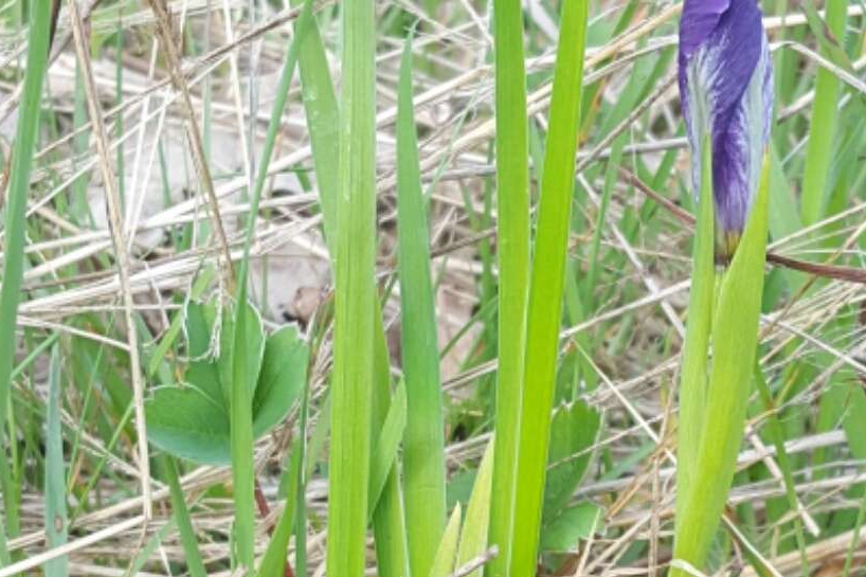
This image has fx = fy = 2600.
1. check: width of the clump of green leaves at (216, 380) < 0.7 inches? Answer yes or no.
no
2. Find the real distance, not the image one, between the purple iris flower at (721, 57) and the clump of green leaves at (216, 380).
11.0 centimeters
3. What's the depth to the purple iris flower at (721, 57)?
38.6 centimeters
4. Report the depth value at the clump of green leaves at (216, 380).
44.3 centimeters
